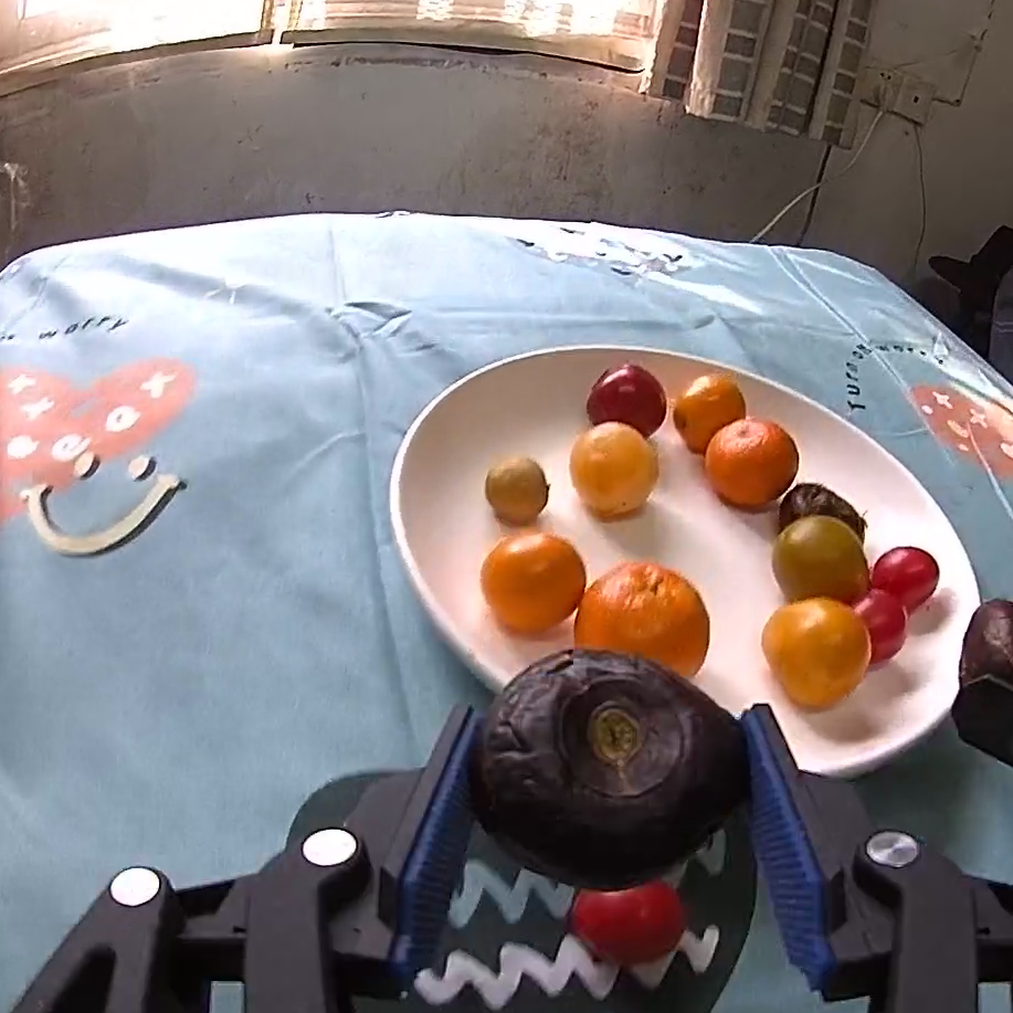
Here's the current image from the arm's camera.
A horizontal line sweeps up the photo from the bottom edge. Which of the small yellow fruit near (513, 481) or the wrinkled dark fruit near (605, 764) does it touch first? Format: JSON -> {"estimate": "the wrinkled dark fruit"}
Should the photographer's focus distance for the wrinkled dark fruit near (605, 764) be set farther or nearer compared with that for the small yellow fruit near (513, 481)? Format: JSON -> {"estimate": "nearer"}
